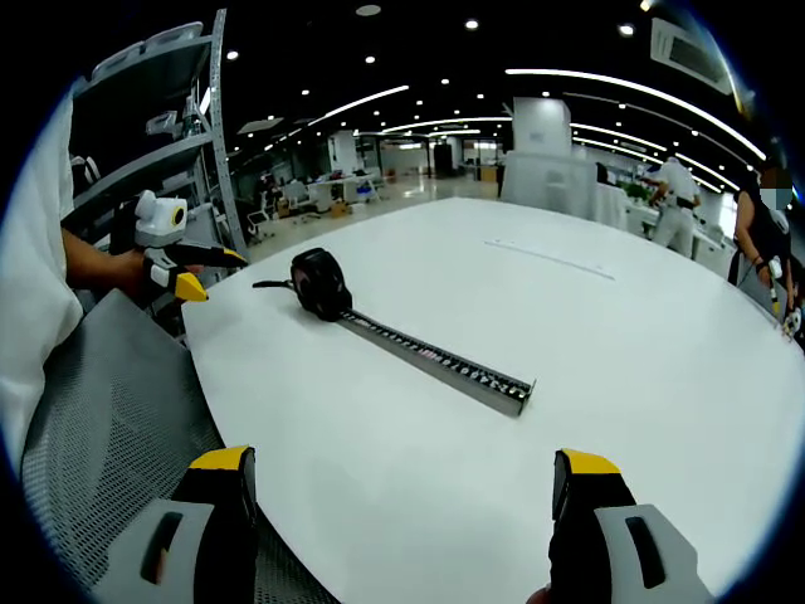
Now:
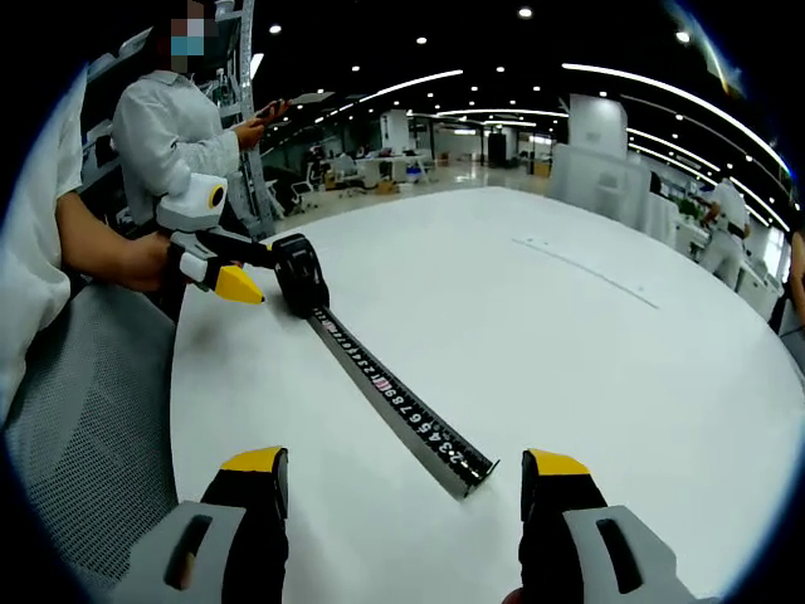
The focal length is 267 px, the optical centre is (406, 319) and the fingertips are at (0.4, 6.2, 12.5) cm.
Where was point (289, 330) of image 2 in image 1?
[319, 332]
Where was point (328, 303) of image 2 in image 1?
[352, 306]
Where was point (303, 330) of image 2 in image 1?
[334, 331]
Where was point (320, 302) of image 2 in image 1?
[344, 306]
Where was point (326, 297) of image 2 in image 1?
[349, 300]
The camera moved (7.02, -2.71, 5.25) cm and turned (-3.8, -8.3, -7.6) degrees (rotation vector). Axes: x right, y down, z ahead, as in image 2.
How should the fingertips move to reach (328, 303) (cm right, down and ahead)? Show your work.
In image 1: (352, 306)
Lens distortion: small
Without the rotation = (352, 306) rotated by (3.8, 8.3, 7.6) degrees = (394, 284)
Shift in x = 394 - 328 = 66 px
Pixels from centre = 394 - 406 = -12 px
Depth = (focal length × move right - pixels from centre × move ahead) / shift = (267 × 7.02 - (-12) × 5.25) / 66 = (1874.34 - (-63)) / 66 = 1937.34 / 66 = 29.4 cm
Right of the camera ≈ -8.9 cm
Down from the camera ≈ -1.8 cm
Offset = (right, down, depth) - fingertips = (-8.9, -1.8, 29.4) - (0.4, 6.2, 12.5) = (-9.3, -8.0, 16.9) cm
Would the fingertips close on that exact spot? no
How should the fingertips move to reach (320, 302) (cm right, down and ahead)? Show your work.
In image 1: (344, 306)
Lens distortion: small
Without the rotation = (344, 306) rotated by (3.8, 8.3, 7.6) degrees = (387, 283)
Shift in x = 387 - 320 = 67 px
Pixels from centre = 387 - 406 = -19 px
Depth = (focal length × move right - pixels from centre × move ahead) / shift = (267 × 7.02 - (-19) × 5.25) / 67 = (1874.34 - (-99.75)) / 67 = 1974.09 / 67 = 29.5 cm
Right of the camera ≈ -9.9 cm
Down from the camera ≈ -1.9 cm
Offset = (right, down, depth) - fingertips = (-9.9, -1.9, 29.5) - (0.4, 6.2, 12.5) = (-10.3, -8.1, 17.0) cm
Would the fingertips close on that exact spot? no
